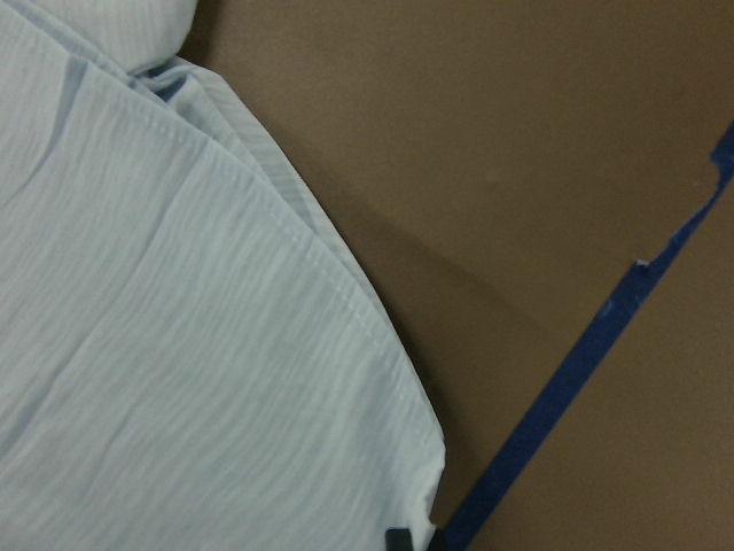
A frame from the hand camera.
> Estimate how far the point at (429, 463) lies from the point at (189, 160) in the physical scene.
That's roughly 136 millimeters.
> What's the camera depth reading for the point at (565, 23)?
The depth is 182 millimeters.
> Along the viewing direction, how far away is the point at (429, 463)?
The depth is 165 millimeters.
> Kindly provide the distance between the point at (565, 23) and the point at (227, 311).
roughly 156 millimeters
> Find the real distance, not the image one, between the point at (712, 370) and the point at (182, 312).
About 184 millimeters.
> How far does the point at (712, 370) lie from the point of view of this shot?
Depth: 173 millimeters.
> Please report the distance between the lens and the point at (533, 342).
Roughly 182 millimeters.
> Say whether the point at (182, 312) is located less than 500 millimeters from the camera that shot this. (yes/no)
Yes
